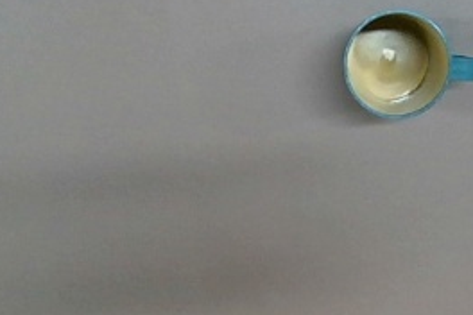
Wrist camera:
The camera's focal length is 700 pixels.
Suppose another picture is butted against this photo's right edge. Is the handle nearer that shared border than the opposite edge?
yes

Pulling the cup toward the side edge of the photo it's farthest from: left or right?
left

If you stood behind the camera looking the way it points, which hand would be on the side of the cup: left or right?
right

